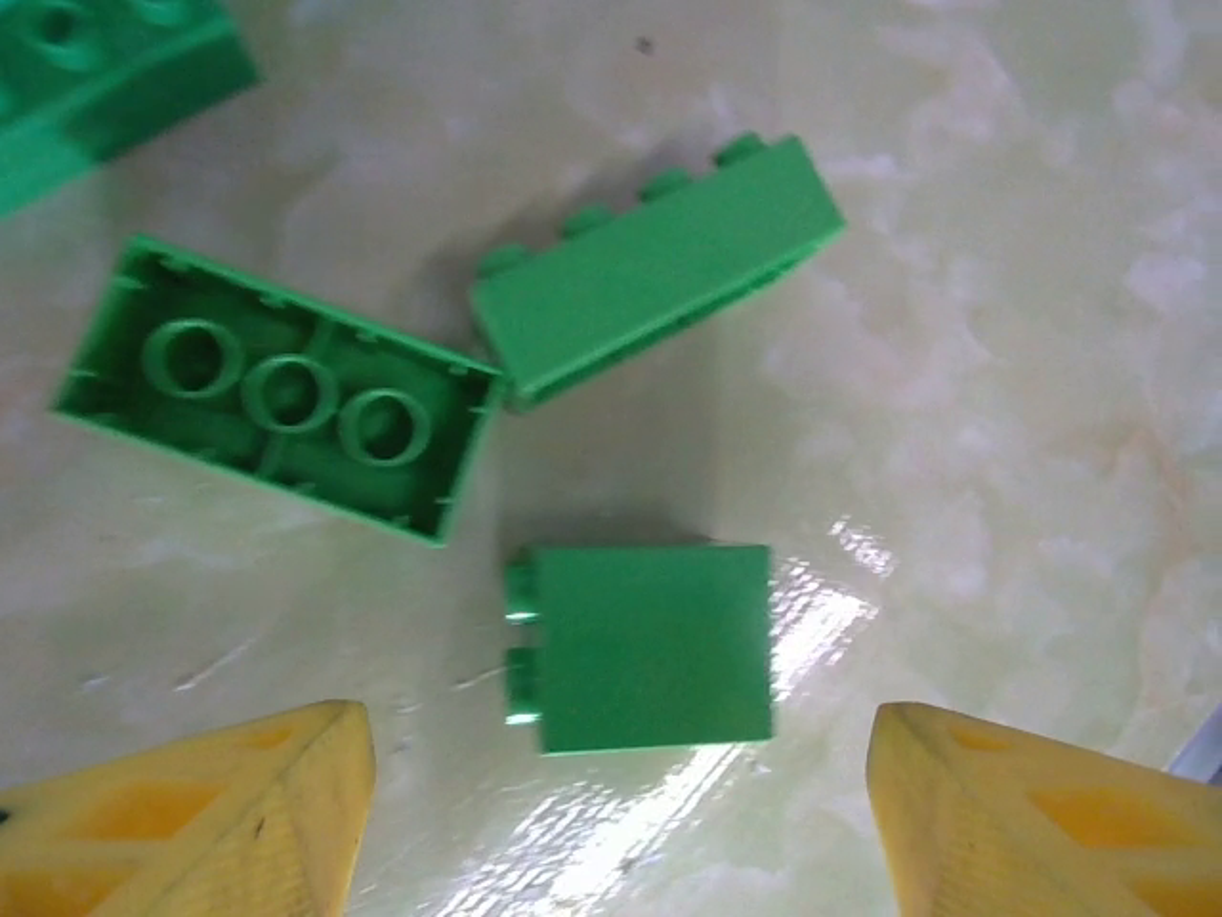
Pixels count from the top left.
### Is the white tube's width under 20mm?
I'd need a view that shows the white tube, and this one doesn't.

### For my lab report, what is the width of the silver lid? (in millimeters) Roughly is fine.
There isn't a silver lid in this view.

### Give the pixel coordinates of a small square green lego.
x=650, y=648

